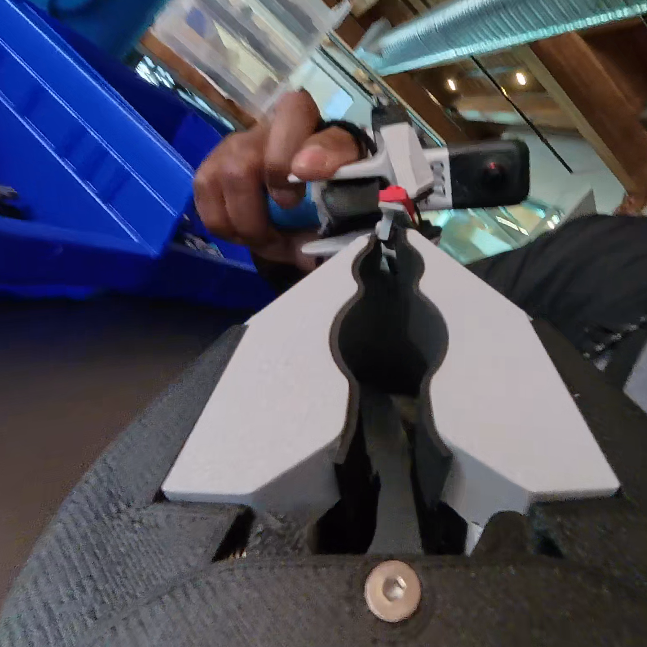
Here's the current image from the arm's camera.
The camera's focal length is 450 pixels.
The range from the camera to point (57, 1) is 43.7 centimetres.
In this image, the depth of point (166, 403) is roughly 8.4 centimetres.
The distance between the lens and point (228, 24) is 143.7 centimetres.
A straight line from point (166, 403) to point (319, 18) would be 180.2 centimetres long.
